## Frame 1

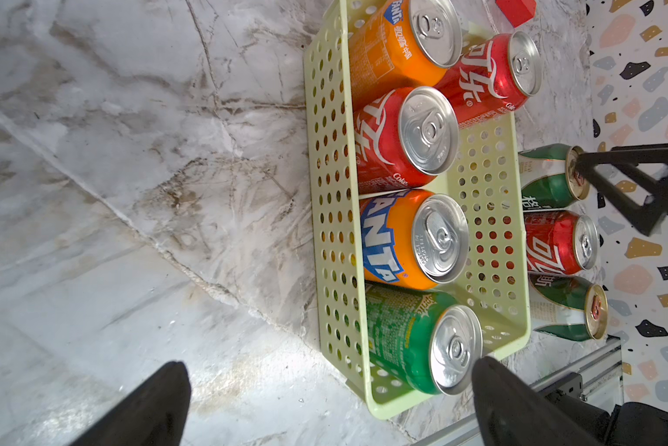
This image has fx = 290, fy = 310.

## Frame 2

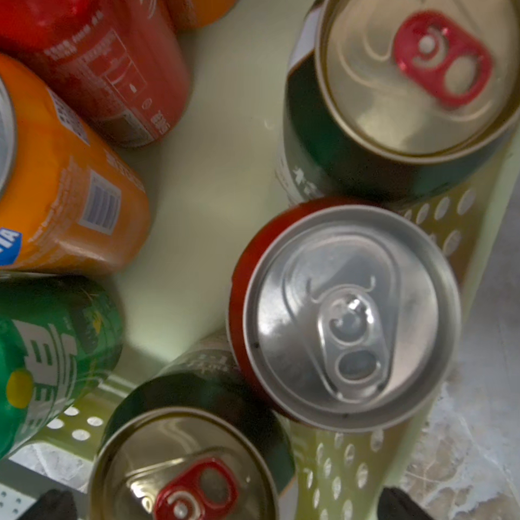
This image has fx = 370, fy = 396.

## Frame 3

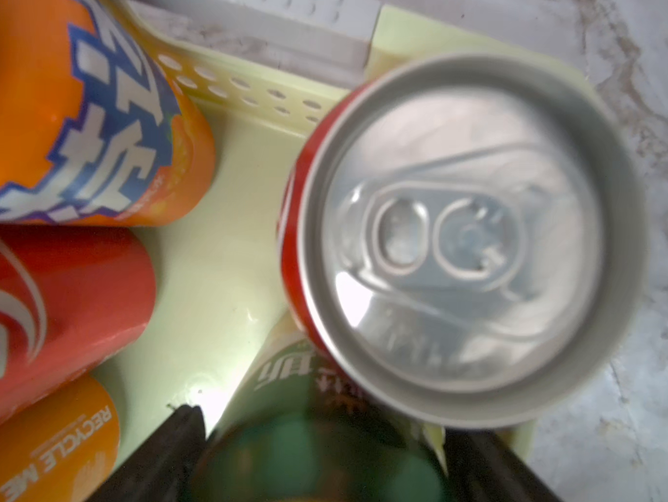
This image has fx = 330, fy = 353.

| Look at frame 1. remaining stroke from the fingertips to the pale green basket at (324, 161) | 17cm |
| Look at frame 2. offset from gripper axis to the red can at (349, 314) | 3cm to the right and 4cm up |
